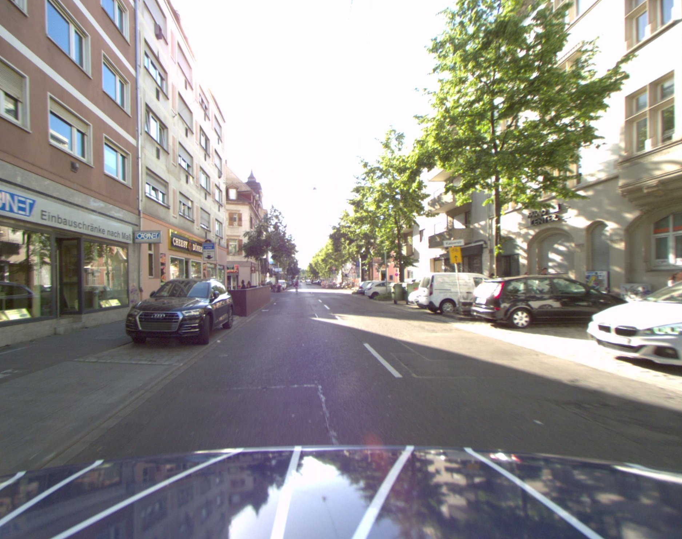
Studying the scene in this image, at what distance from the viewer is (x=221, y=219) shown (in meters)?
27.6

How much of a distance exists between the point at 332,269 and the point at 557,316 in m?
64.3

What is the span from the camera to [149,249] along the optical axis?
14.7 meters

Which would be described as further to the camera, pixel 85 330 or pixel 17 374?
pixel 85 330

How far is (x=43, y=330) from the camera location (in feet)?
24.8

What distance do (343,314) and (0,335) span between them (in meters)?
12.1

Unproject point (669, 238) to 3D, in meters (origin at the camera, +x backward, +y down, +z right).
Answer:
(-13.28, -1.06, 11.29)

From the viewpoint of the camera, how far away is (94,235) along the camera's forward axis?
376 inches

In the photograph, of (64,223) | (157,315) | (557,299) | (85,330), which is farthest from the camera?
(557,299)

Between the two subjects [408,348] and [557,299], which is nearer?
[408,348]

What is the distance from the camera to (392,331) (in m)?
10.9

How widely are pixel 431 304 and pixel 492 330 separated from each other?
11.3 feet

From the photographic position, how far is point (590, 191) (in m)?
15.8

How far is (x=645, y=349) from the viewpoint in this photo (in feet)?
19.6

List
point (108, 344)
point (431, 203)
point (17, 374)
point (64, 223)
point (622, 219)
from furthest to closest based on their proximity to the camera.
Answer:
point (431, 203) → point (622, 219) → point (64, 223) → point (108, 344) → point (17, 374)

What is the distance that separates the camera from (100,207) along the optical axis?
1016cm

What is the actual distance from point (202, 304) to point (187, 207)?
13.5 meters

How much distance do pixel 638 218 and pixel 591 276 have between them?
2.86 meters

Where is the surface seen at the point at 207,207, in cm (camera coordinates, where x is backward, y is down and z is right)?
(-2326, -456, -988)

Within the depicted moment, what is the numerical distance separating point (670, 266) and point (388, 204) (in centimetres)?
1605

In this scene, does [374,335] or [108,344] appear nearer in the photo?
[108,344]

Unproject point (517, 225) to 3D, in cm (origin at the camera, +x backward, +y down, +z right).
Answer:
(-2065, -247, 990)

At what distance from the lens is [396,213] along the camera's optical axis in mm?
24180
